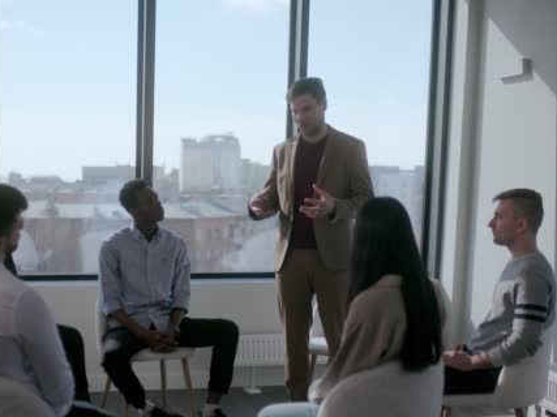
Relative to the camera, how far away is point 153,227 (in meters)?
3.89

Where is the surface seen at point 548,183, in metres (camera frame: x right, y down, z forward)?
(1.42, -0.13, 3.93)

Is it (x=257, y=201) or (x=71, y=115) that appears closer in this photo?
(x=257, y=201)

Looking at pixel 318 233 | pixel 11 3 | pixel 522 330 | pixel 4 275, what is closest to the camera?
pixel 4 275

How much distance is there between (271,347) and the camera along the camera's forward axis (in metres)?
4.47

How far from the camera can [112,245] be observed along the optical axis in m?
3.78

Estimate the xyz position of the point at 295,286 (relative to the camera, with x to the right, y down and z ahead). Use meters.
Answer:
(0.08, 0.37, 3.47)

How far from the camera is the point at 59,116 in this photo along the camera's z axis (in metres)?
4.35

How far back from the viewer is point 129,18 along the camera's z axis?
4383mm

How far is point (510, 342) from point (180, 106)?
259 cm

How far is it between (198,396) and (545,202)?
222 centimetres

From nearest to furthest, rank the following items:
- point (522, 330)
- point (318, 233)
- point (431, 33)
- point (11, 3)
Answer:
point (522, 330), point (318, 233), point (11, 3), point (431, 33)

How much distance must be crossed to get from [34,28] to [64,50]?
209mm

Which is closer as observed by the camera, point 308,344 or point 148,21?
point 308,344

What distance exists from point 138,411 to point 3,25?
234 centimetres

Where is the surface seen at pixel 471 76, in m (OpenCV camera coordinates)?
(1.22, -0.84, 4.70)

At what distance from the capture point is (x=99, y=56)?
437 cm

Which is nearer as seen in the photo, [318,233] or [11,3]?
[318,233]

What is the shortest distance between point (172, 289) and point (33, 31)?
1753mm

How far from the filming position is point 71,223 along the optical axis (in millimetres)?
4400

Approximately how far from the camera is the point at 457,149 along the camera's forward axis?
478 centimetres

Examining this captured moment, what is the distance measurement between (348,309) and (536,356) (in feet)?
3.74

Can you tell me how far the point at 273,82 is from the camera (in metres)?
4.65
